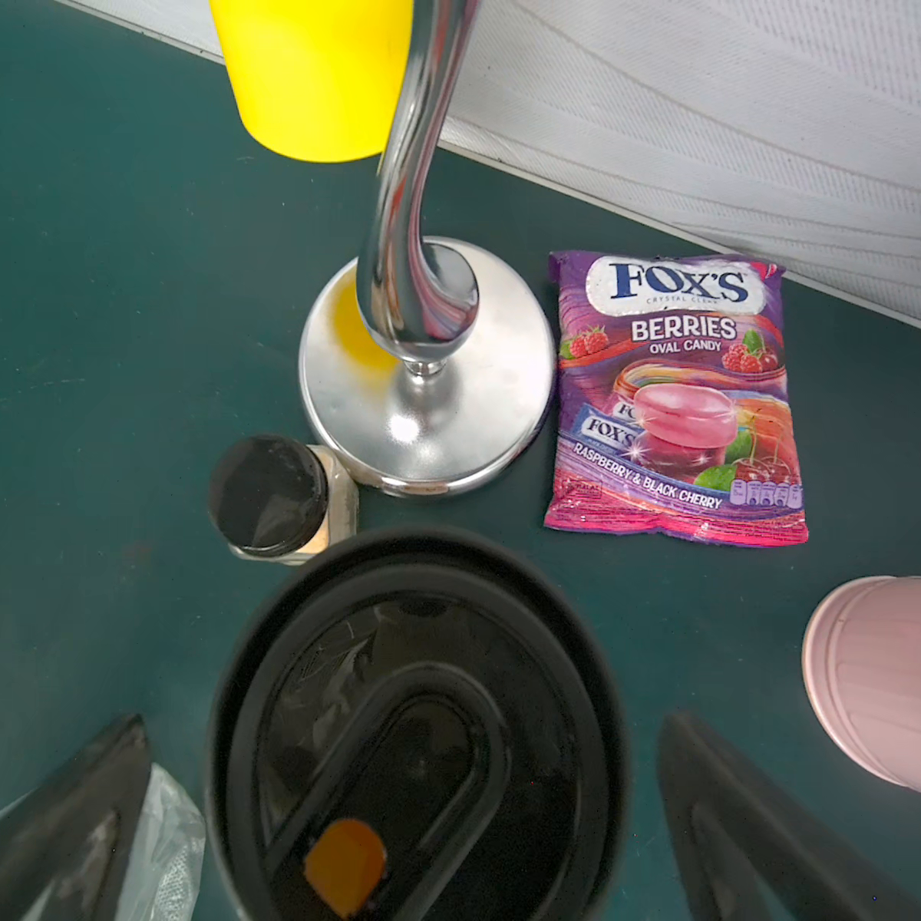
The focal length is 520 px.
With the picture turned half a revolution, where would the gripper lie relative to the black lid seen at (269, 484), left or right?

left

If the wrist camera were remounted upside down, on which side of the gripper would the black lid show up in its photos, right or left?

right

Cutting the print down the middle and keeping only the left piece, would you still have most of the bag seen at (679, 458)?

no

